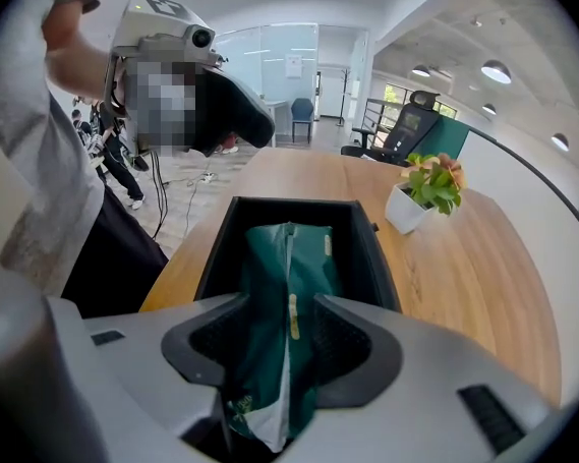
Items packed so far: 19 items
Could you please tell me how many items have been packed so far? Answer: So far, 19 items have been packed.
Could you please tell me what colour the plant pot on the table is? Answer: The plant pot is white.
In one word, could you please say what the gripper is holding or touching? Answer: Packet
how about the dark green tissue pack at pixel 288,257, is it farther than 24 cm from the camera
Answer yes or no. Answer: No.
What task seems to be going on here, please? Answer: The gripper seems to be moving a green packet into or out of a black box.
